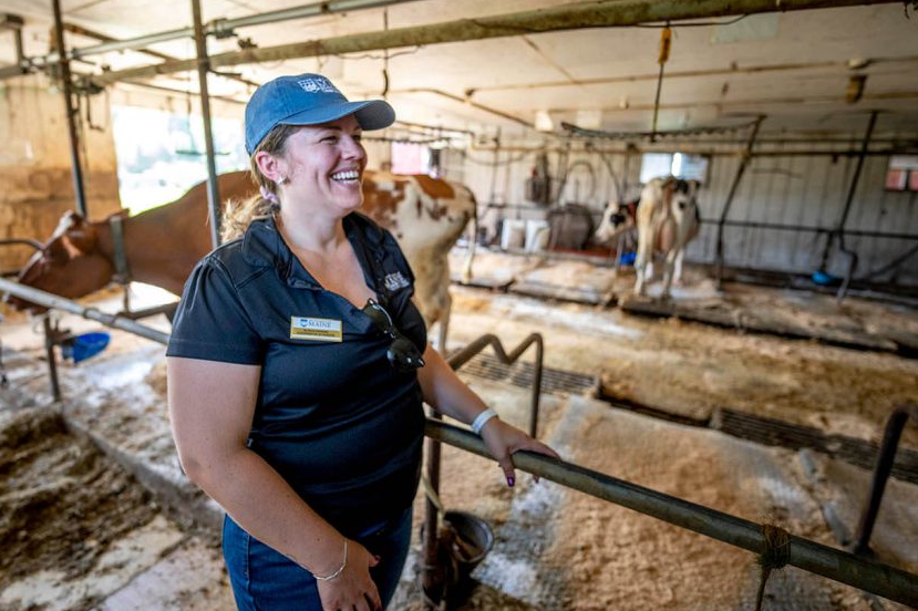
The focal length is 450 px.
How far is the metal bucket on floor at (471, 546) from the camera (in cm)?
206.1
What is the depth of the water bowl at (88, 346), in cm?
328.5
